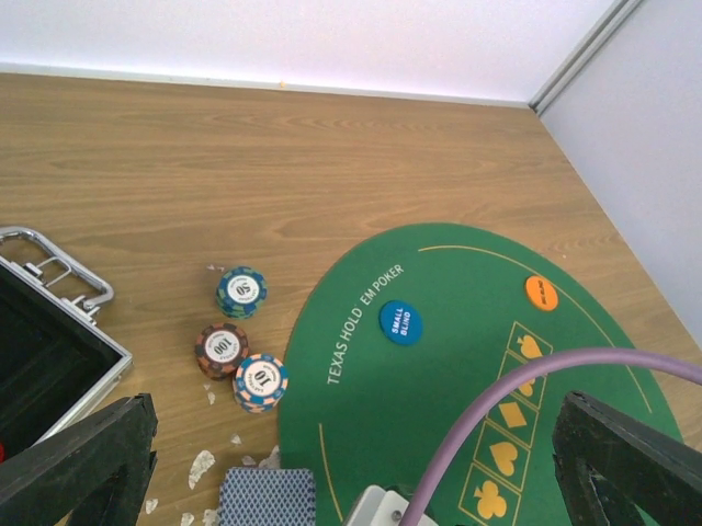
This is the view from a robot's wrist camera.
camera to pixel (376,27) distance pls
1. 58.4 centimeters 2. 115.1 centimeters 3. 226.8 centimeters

1

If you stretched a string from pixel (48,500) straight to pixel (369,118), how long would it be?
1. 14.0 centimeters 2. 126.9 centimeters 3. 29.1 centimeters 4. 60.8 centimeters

4

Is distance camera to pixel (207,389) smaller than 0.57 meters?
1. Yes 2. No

1

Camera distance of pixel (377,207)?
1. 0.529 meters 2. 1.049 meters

1

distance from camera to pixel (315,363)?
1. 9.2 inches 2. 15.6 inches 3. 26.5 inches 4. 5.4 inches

2

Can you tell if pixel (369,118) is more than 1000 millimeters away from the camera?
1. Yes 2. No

2

